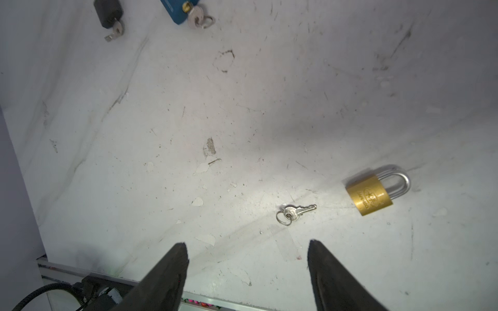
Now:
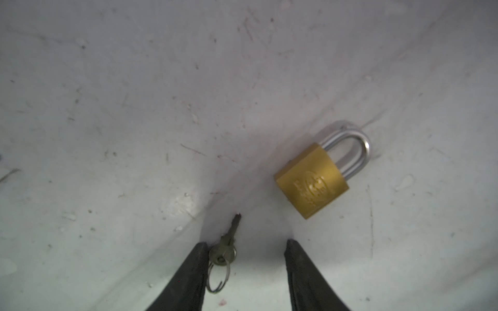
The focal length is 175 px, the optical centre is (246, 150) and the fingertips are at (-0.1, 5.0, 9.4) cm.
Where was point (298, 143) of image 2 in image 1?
[363, 172]
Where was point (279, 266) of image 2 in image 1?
[340, 244]
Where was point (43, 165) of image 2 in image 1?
[231, 159]
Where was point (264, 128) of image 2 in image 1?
[343, 160]
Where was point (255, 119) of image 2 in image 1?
[338, 155]
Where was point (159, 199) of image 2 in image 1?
[278, 186]
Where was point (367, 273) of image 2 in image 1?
[407, 272]
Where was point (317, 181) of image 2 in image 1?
[371, 195]
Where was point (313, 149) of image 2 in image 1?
[371, 177]
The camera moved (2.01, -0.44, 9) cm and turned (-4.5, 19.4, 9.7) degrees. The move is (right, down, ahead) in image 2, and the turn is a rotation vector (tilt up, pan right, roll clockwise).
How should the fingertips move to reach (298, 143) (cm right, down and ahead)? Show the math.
In image 1: (363, 172)
Lens distortion: small
Corrected for the turn = (363, 172) rotated by (4.5, -19.4, -9.7) degrees = (291, 143)
Parallax in x = 291 - 298 = -7 px, too small to triangulate
Depth by eye ≈ 8.2 cm
Right of the camera = (x - centre x) * depth / focal length = (298 - 246) * 8.2 / 175 = 2.4 cm
Down from the camera = (y - centre y) * depth / focal length = (143 - 150) * 8.2 / 175 = -0.3 cm
Offset = (right, down, depth) - fingertips = (2.4, -0.3, 8.2) - (-0.1, 5.0, 9.4) = (2.5, -5.3, -1.2) cm
Between the fingers? no
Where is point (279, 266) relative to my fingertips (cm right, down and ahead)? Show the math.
In image 1: (340, 244)
Lens distortion: small
Corrected for the turn = (340, 244) rotated by (4.5, -19.4, -9.7) degrees = (282, 207)
Parallax in y = 207 - 266 = -59 px
Pixels from centre = 207 - 150 = 57 px
Depth = (focal length * move down - pixels from centre * move ahead) / parallax = (175 * (-0.44) - 57 * 9) / (-59) = (-77 - 513) / (-59) = -590 / (-59) = 10.0 cm
Right of the camera ≈ 1.9 cm
Down from the camera ≈ 6.2 cm
Offset = (right, down, depth) - fingertips = (1.9, 6.2, 10.0) - (-0.1, 5.0, 9.4) = (2.0, 1.2, 0.6) cm
Between the fingers? maybe
